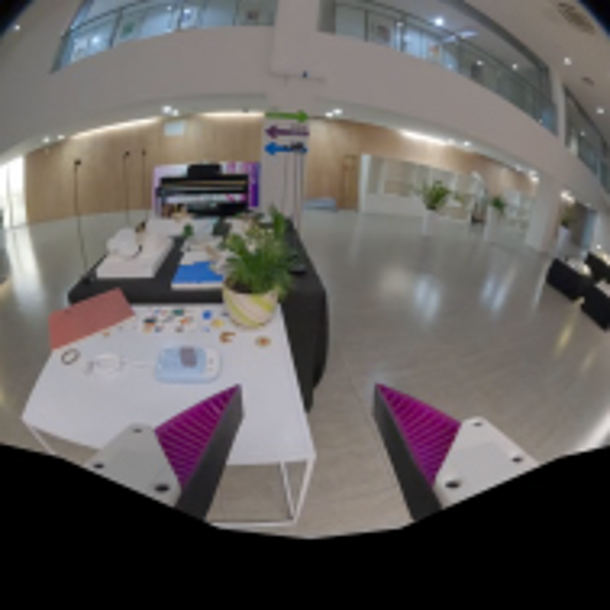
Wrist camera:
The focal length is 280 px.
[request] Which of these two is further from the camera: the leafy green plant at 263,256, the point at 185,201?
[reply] the point at 185,201
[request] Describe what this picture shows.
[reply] A gripper with two purple ribbed fingers faces a white table holding assorted small items in a spacious, bright lobby with an upper level behind glass railings.
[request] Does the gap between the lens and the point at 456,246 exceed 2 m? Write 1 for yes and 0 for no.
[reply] 1
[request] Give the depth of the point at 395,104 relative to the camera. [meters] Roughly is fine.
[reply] 3.2 m
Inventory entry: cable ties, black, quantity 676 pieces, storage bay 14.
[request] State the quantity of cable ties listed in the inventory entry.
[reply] 676 pieces
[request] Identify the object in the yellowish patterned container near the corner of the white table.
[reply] It is a potted plant with green leaves.
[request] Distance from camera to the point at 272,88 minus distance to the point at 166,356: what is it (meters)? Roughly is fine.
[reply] 2.2 m
